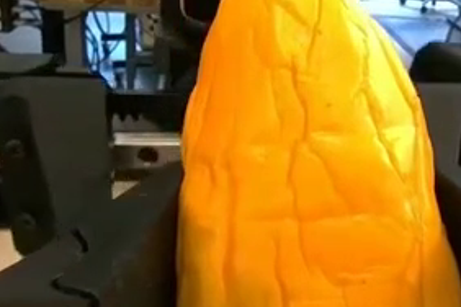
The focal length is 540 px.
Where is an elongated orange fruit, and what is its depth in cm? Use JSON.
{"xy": [321, 296], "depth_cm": 7.2}
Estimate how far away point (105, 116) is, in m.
0.14
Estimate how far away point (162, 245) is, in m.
0.08
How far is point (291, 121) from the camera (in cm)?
8.1
